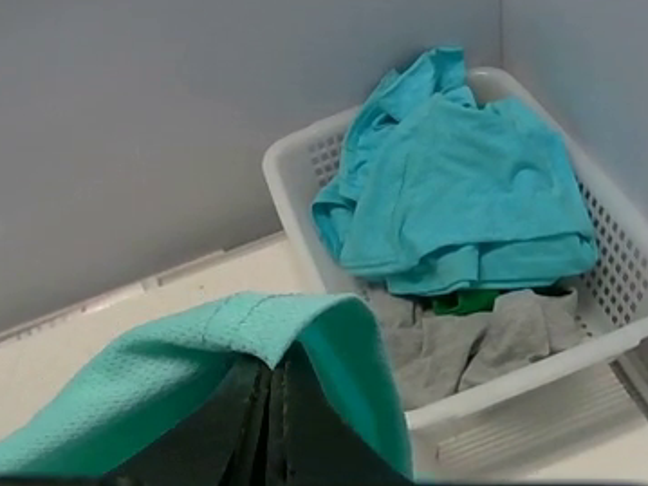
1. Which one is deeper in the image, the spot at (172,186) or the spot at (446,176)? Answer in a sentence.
It's the spot at (172,186).
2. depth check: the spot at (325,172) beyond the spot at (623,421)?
yes
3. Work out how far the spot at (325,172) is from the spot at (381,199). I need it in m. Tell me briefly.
Roughly 0.11 m.
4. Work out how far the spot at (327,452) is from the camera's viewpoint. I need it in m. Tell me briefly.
0.09 m from the camera.
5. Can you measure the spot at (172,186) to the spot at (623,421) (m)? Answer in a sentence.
It comes to 0.47 m.
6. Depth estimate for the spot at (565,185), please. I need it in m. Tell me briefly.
Somewhere near 0.60 m.
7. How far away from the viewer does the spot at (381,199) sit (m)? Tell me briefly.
About 0.66 m from the camera.
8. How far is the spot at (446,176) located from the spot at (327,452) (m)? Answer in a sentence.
I get 0.55 m.
